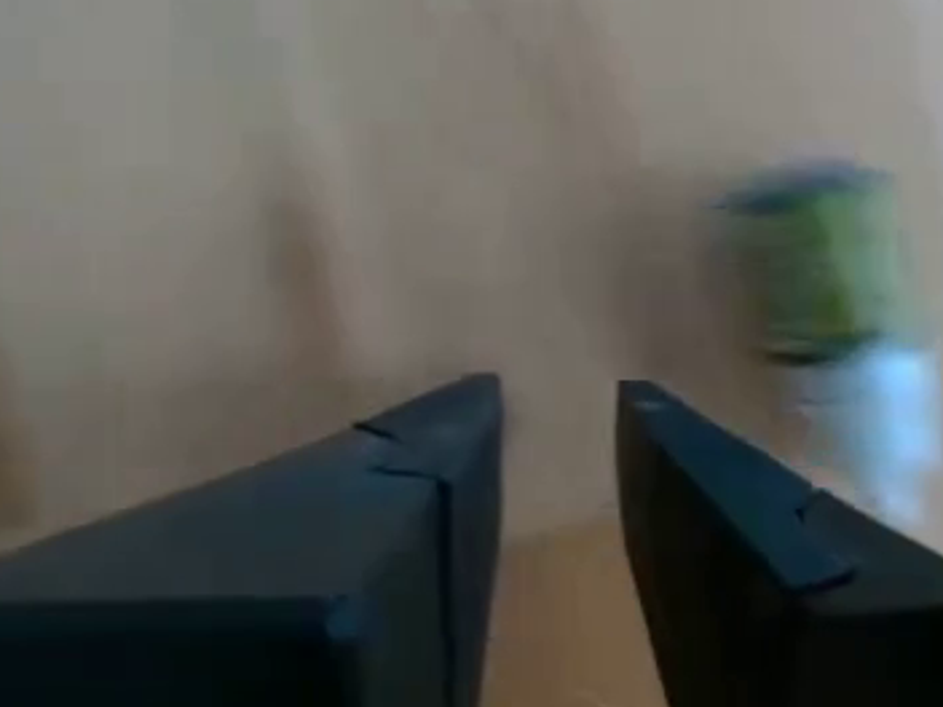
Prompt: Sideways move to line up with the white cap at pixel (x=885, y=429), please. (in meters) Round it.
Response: Roughly 0.05 meters right.

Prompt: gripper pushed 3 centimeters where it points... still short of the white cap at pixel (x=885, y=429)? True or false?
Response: false

